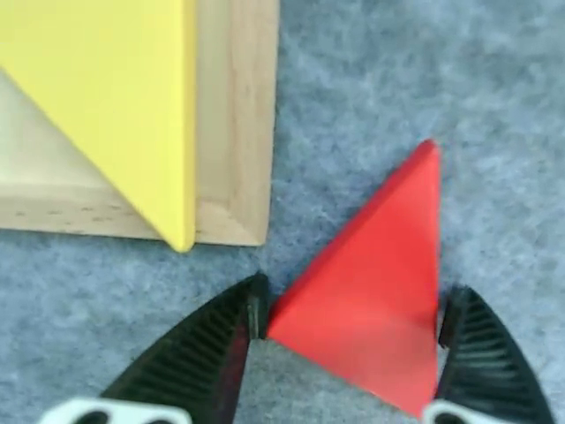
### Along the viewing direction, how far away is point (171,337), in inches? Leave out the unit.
3.6

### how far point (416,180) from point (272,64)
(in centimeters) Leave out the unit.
4.1

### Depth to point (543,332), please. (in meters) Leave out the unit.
0.121

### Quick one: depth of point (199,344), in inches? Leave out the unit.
3.6

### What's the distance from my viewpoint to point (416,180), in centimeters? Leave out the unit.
9.1

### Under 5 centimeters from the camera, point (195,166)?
no

